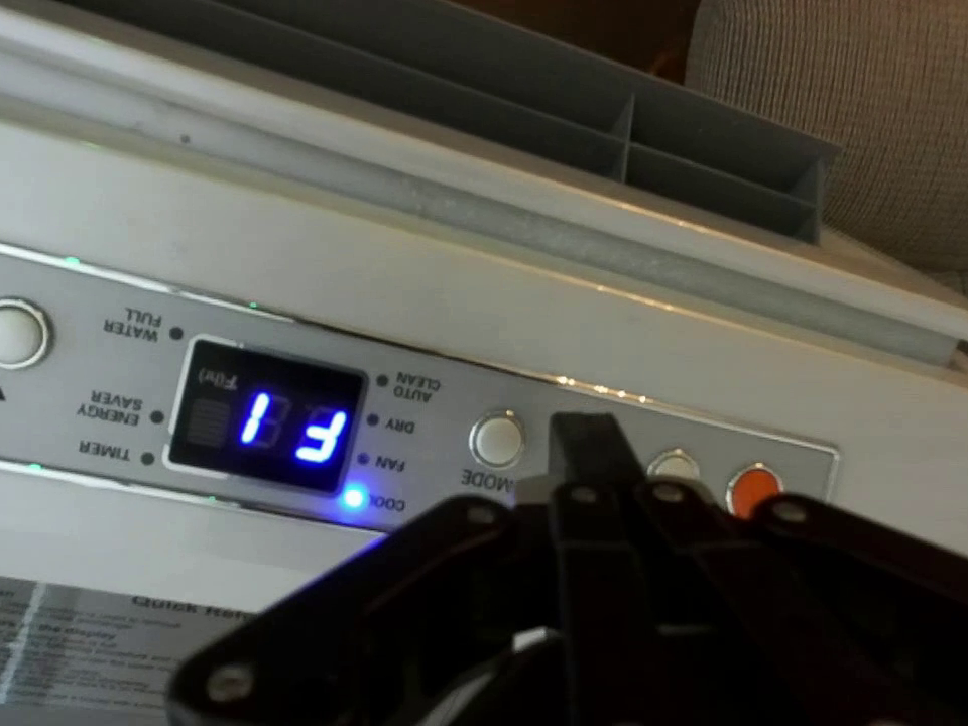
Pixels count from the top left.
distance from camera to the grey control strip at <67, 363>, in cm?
16.7 centimetres
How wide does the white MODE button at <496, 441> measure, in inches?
0.6 inches
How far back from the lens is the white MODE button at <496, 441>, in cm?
19.0 centimetres
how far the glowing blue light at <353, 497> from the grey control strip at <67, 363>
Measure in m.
0.073 metres
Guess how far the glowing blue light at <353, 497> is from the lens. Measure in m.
0.186 metres
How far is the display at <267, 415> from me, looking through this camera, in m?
0.178 metres
